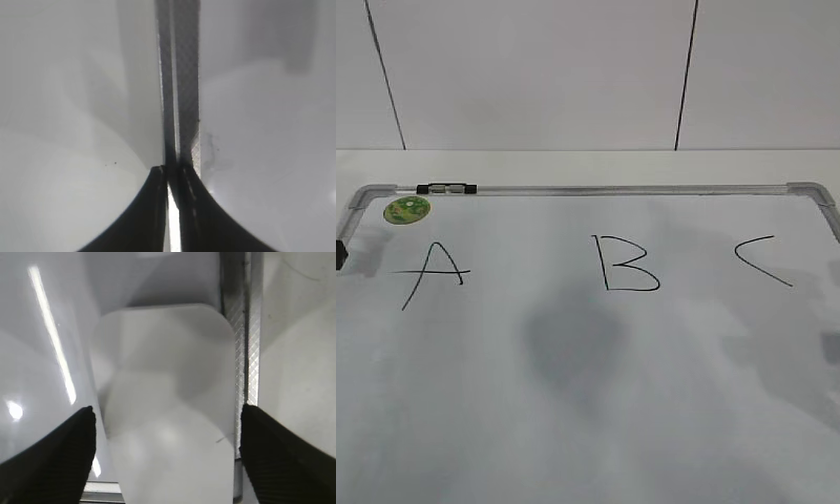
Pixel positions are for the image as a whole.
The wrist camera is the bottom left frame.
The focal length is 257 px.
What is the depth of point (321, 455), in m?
0.079
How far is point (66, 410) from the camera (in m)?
0.168
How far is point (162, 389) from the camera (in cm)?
11.4
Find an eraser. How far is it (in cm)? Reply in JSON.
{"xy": [168, 384], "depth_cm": 11.3}
